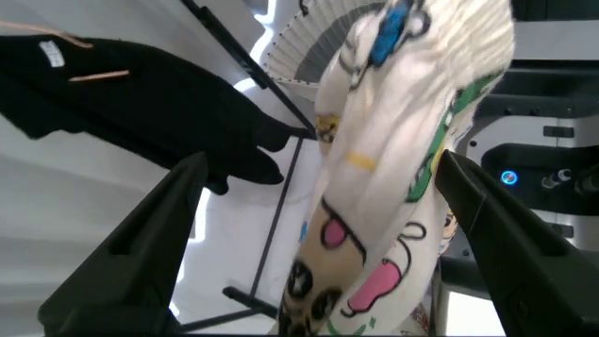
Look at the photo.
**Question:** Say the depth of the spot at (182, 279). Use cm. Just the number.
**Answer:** 132

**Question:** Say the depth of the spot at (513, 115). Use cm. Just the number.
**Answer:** 36

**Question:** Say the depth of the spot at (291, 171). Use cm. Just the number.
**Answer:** 134

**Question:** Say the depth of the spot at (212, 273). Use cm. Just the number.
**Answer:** 130

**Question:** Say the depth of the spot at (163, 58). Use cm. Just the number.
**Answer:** 52

